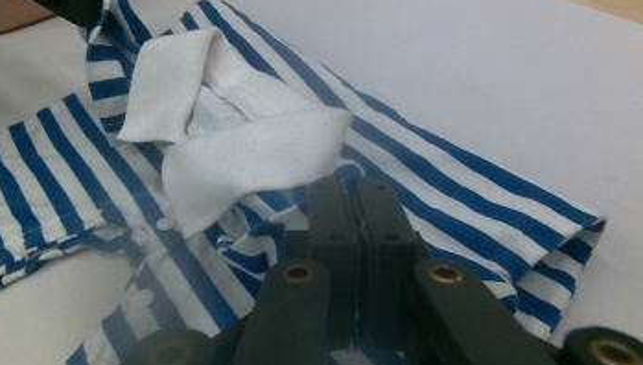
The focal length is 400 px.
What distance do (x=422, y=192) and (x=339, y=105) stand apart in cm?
7.6

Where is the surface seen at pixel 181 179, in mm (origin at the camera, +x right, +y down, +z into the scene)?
(-57, -1, 162)

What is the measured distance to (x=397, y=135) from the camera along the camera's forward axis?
222 mm

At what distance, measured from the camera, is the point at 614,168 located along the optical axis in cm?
20.4

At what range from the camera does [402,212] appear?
0.296 feet

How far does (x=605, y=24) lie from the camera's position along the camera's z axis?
28.9cm

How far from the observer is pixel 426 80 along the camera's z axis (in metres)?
0.260

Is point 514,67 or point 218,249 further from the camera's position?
point 514,67

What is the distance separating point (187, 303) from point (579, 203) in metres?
0.181

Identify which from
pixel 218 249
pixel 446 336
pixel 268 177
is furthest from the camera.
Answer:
pixel 218 249

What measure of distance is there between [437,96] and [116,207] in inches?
7.67

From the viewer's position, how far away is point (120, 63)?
21.5 centimetres

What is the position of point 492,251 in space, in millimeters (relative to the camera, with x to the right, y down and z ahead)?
(70, 28, 166)

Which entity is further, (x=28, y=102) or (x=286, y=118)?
(x=28, y=102)

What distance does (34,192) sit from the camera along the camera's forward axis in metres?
0.218

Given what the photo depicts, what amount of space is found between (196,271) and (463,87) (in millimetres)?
192

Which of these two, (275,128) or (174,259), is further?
(174,259)

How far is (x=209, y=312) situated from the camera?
162mm

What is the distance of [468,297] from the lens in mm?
64

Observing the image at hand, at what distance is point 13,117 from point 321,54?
0.709ft

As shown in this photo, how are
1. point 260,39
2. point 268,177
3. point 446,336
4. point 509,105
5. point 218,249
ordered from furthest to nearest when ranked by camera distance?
point 260,39 → point 509,105 → point 218,249 → point 268,177 → point 446,336

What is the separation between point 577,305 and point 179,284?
16.5 centimetres

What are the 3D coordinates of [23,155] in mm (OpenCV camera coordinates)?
(-182, -16, 237)
